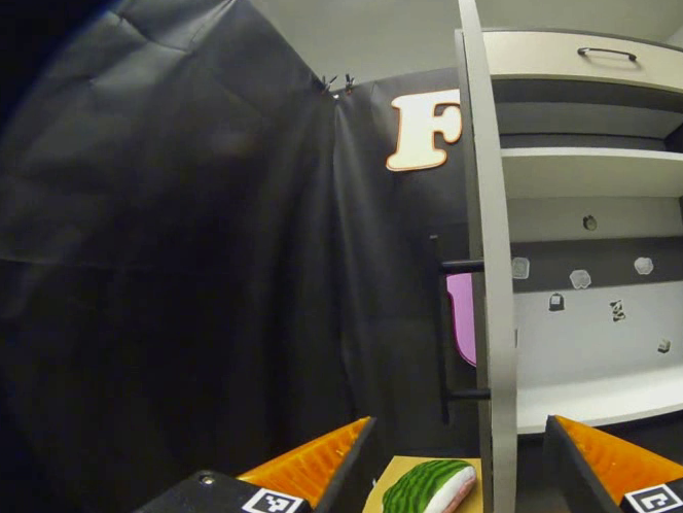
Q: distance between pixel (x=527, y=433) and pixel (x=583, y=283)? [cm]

41.6 centimeters

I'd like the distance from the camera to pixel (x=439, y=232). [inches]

33.0 inches

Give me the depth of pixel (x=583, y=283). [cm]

55.2 centimeters

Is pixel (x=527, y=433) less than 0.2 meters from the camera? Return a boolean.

False

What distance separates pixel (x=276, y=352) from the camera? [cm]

65.4 centimeters

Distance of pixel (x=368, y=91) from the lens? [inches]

39.8 inches

